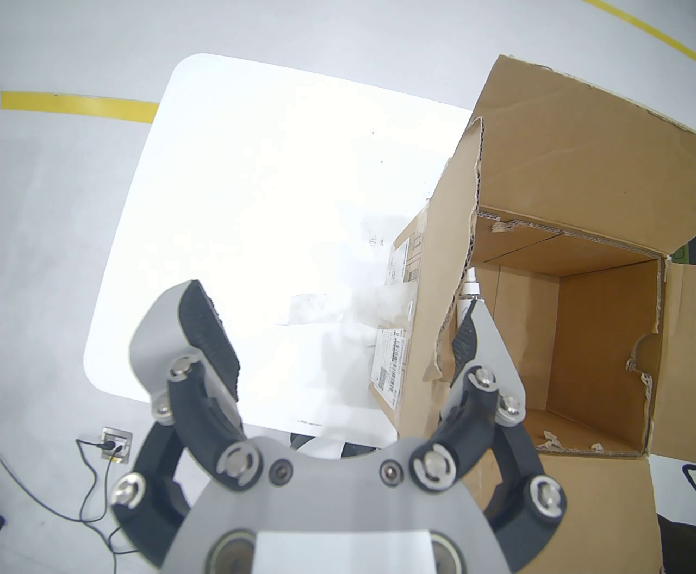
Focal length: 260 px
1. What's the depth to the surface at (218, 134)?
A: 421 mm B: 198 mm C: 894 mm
A
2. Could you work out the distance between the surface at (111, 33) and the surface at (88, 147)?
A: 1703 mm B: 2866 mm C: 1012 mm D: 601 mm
D
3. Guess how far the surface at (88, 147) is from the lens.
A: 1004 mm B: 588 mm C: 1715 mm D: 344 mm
A
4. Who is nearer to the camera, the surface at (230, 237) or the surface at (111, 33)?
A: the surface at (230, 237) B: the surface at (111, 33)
A
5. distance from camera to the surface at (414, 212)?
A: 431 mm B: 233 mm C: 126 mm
A
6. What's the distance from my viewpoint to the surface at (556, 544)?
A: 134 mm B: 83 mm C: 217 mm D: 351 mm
C
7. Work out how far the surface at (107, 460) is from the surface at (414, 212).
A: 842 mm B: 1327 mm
B
